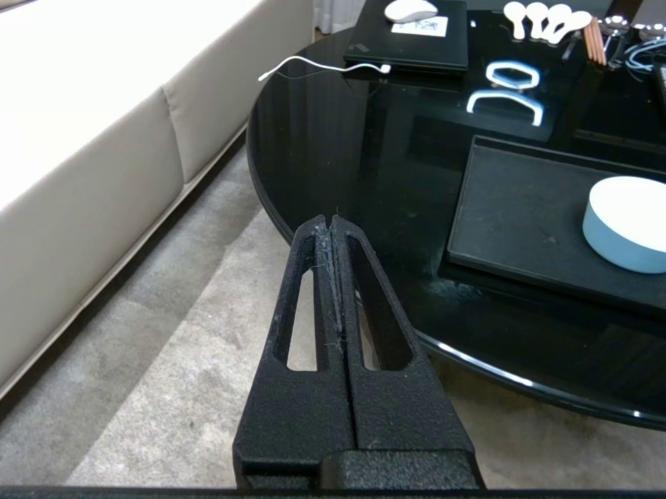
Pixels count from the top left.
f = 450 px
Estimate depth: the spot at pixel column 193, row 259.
~108.8 centimetres.
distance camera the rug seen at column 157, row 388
~84.3 centimetres.
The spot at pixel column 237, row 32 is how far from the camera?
~108.7 centimetres.
